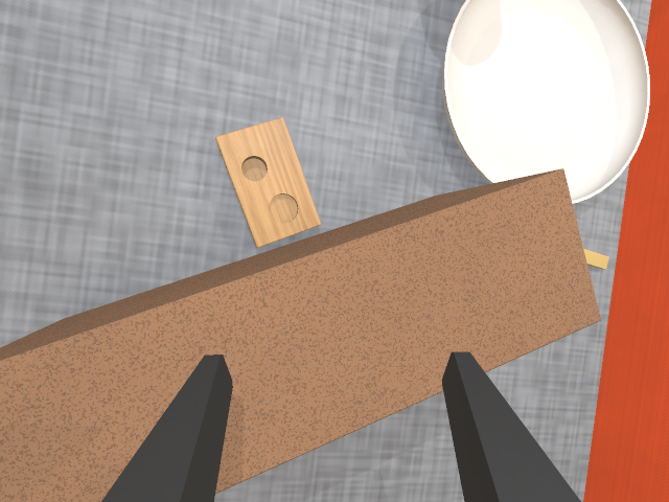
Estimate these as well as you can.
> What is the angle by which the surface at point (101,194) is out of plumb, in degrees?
90
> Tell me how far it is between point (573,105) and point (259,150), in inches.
9.6
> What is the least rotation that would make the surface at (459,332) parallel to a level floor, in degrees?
0
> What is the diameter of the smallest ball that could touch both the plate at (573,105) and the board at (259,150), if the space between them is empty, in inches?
4.1
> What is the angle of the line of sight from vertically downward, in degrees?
13
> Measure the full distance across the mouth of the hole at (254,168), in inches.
0.6
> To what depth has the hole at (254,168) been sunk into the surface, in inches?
0.3
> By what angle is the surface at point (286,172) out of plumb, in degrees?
90
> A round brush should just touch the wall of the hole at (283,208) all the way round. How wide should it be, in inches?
0.7
